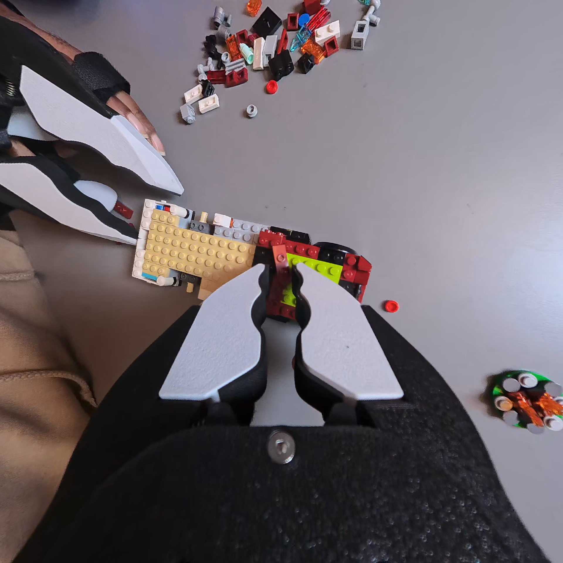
Does point x=153, y=54 fall at a range of less than 38cm from the camera?

Yes.

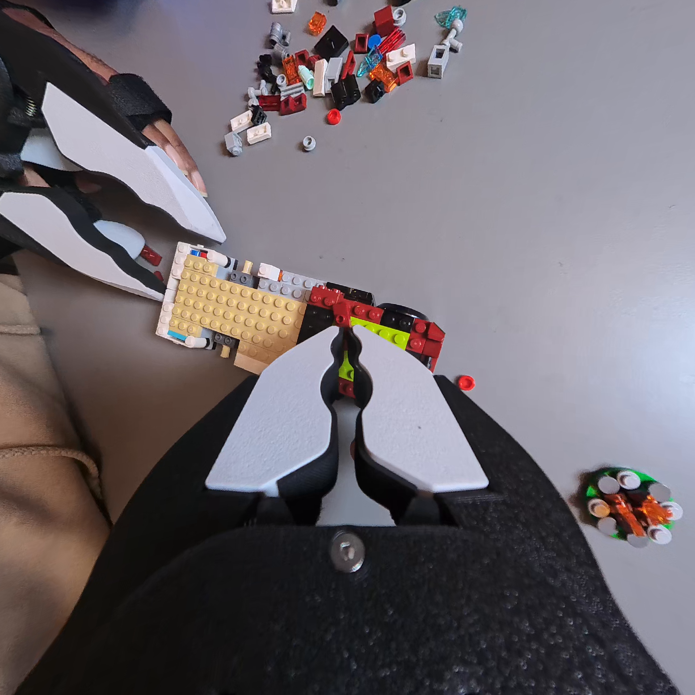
Does point x=294, y=284 fall at a range of less than 10cm from the camera?

No.

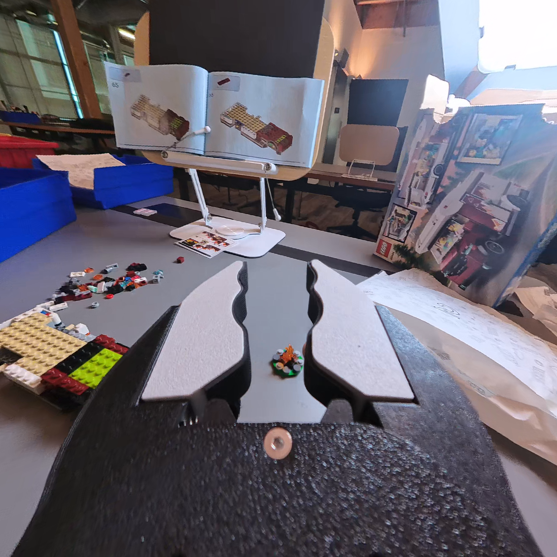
Does point x=254, y=516 fall at a range of less than 3cm from the camera?

No.

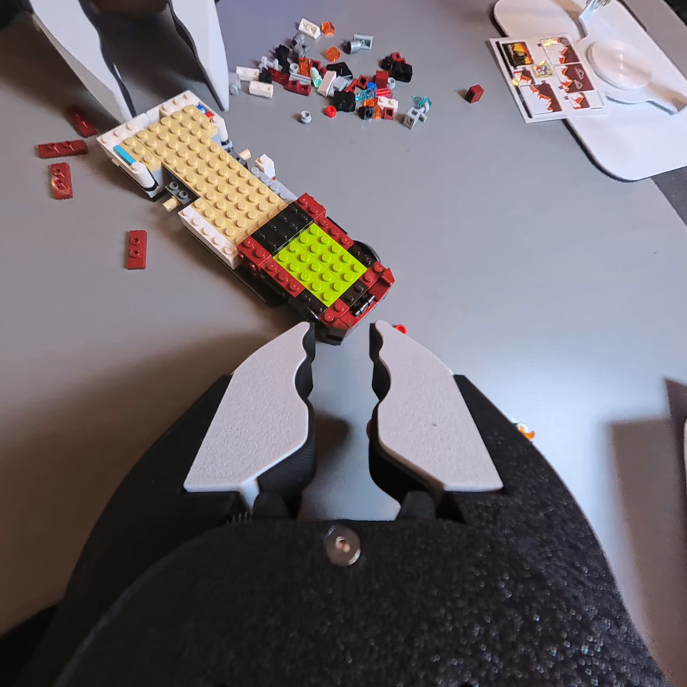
Does the model near x=260, y=223 fall at a range of less than 40cm from the camera?

Yes.

